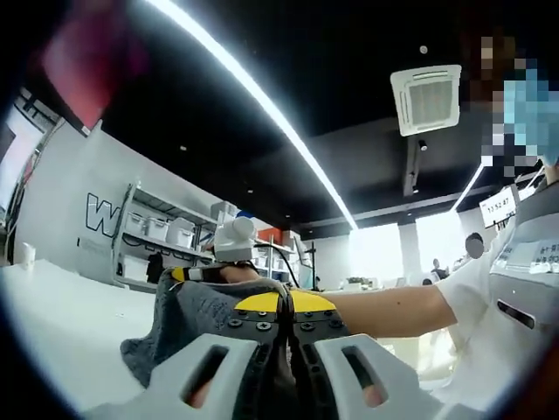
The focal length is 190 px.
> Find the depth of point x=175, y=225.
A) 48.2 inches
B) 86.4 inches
B
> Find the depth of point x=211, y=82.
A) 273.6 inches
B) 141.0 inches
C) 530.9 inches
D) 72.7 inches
D
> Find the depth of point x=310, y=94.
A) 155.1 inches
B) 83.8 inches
B
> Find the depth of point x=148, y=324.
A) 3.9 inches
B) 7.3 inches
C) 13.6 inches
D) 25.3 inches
C
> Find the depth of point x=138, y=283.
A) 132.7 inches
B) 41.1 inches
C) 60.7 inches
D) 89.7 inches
C
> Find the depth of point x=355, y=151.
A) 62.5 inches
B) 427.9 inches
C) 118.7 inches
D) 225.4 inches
C
